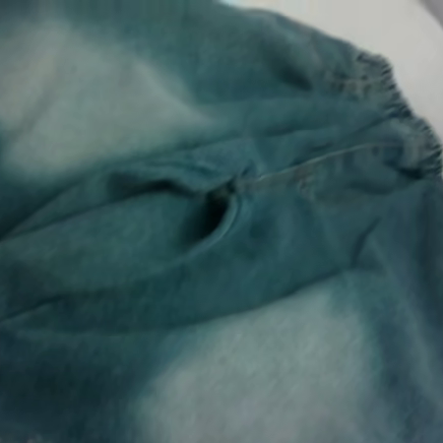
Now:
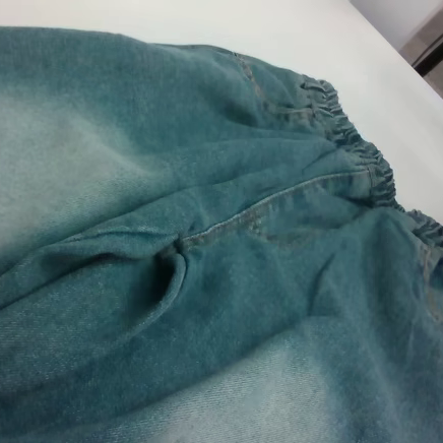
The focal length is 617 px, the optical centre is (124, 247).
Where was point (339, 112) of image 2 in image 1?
[393, 87]
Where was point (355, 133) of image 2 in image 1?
[406, 109]
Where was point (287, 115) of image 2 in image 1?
[341, 85]
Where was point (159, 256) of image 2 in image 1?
[211, 196]
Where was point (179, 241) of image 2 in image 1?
[233, 182]
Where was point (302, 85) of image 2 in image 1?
[358, 58]
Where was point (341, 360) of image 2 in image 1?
[380, 313]
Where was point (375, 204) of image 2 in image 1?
[423, 177]
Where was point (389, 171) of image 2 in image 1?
[438, 146]
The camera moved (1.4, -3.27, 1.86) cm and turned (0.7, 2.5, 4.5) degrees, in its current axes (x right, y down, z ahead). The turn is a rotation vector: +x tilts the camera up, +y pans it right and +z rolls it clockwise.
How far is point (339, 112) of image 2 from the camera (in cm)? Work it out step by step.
Match in image 1: (393, 87)
Lens distortion: small
Corrected for the turn = (393, 87) rotated by (-0.7, -2.5, -4.5) degrees = (348, 79)
Shift in y = 79 - 112 = -33 px
Pixels from centre = 79 - 247 = -168 px
Depth = (focal length * move down - pixels from centre * move ahead) / shift = (617 * (-3.27) - (-168) * 1.86) / (-33) = (-2017.59 - (-312.48)) / (-33) = -1705.11 / (-33) = 51.7 cm
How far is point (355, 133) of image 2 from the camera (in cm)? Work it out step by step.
Match in image 1: (406, 109)
Lens distortion: small
Corrected for the turn = (406, 109) rotated by (-0.7, -2.5, -4.5) degrees = (362, 99)
Shift in y = 99 - 133 = -34 px
Pixels from centre = 99 - 247 = -148 px
Depth = (focal length * move down - pixels from centre * move ahead) / shift = (617 * (-3.27) - (-148) * 1.86) / (-34) = (-2017.59 - (-275.28)) / (-34) = -1742.31 / (-34) = 51.2 cm
